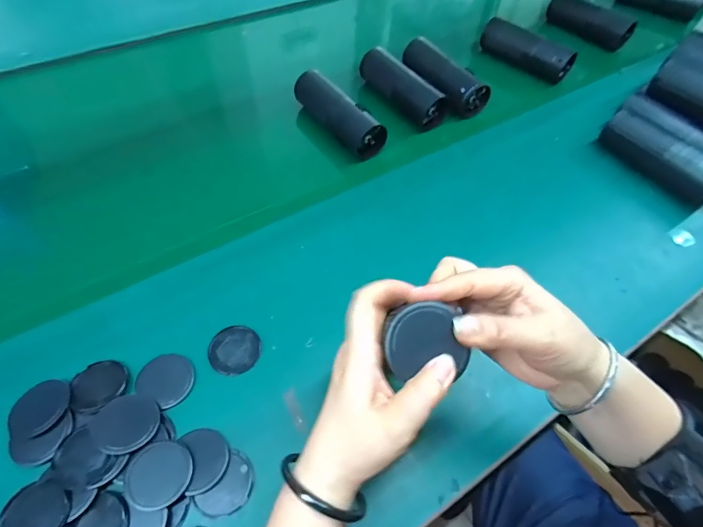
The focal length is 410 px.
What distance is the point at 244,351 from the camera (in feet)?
1.324

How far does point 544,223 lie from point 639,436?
1.171ft

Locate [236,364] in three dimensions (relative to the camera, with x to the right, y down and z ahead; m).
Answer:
(-0.112, 0.099, 0.396)

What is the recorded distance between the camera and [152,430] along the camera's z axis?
1.153 feet

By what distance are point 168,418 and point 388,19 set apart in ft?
7.243

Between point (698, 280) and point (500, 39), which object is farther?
point (500, 39)

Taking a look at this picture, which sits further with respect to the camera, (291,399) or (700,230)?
(700,230)

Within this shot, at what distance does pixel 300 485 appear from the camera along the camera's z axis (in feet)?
0.812

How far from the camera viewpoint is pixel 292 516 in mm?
251

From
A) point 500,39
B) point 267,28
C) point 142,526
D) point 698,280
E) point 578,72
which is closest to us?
point 142,526

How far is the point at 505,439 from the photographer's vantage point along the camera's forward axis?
1.238ft

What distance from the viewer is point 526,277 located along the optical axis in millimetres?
277

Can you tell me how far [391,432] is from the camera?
0.754ft

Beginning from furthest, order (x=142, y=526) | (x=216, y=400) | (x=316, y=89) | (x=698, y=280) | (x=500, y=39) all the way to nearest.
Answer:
(x=500, y=39) → (x=316, y=89) → (x=698, y=280) → (x=216, y=400) → (x=142, y=526)

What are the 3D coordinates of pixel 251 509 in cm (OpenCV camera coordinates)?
(-8.1, 20.0, 33.1)

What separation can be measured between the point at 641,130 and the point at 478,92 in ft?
0.770

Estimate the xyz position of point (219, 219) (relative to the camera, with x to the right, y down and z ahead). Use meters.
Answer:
(-0.633, -0.208, 1.943)

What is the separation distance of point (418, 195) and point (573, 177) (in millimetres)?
228

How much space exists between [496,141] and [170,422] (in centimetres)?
57.3

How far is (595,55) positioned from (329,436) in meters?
0.991

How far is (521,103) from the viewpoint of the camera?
793 millimetres

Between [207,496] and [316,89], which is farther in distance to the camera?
[316,89]

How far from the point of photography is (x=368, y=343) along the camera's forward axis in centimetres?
25.3
